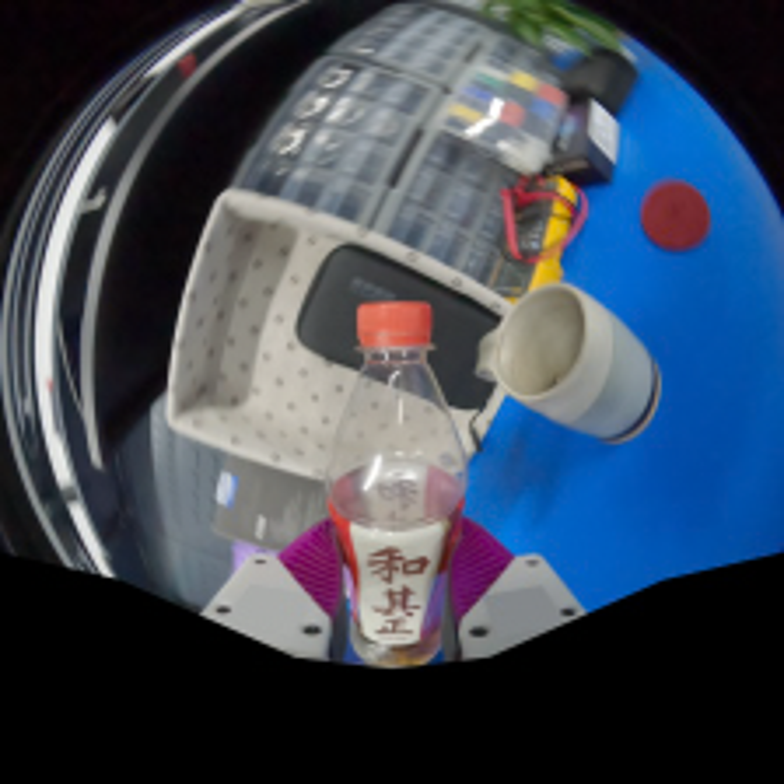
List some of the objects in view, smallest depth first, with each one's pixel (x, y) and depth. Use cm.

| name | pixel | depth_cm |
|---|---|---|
| white mug | [558, 351] | 18.7 |
| black case | [355, 274] | 24.8 |
| yellow multimeter | [544, 215] | 26.0 |
| red cable | [509, 197] | 29.6 |

